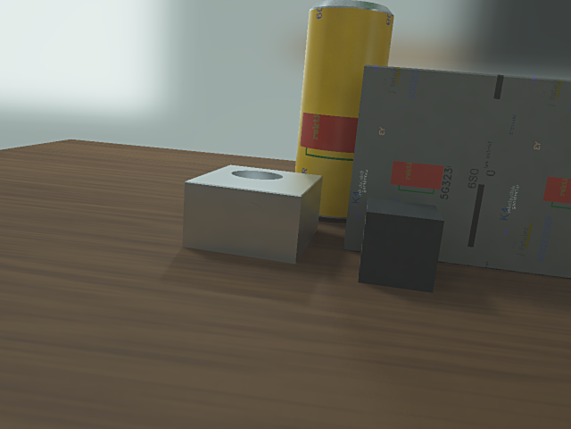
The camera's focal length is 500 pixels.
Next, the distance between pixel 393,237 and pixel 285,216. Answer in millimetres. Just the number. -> 51
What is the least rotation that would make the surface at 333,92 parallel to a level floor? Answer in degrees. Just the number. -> 90
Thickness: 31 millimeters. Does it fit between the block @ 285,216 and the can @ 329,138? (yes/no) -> No.
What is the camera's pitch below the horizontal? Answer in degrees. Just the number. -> 13
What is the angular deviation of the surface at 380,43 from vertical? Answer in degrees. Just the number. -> 0
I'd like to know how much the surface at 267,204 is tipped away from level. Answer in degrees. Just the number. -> 90
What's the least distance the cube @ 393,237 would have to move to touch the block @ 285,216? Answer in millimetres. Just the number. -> 29
